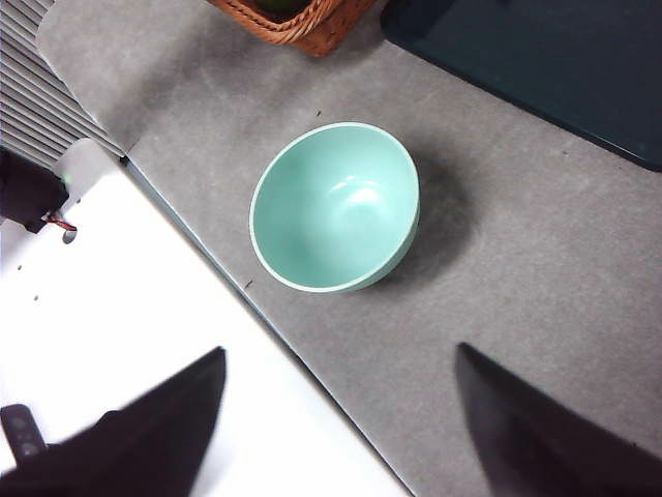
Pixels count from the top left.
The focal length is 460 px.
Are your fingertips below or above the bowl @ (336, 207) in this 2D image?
below

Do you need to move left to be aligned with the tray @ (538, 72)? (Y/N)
N

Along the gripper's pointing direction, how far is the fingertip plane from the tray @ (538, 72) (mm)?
252 millimeters

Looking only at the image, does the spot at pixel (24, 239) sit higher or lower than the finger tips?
higher

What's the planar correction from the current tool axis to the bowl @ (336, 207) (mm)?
left by 2 millimeters, down by 30 millimeters

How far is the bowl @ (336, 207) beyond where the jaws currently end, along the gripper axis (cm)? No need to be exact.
24 centimeters

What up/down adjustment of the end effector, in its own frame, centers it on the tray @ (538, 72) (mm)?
up by 67 millimeters

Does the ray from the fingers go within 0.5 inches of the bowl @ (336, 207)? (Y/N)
N

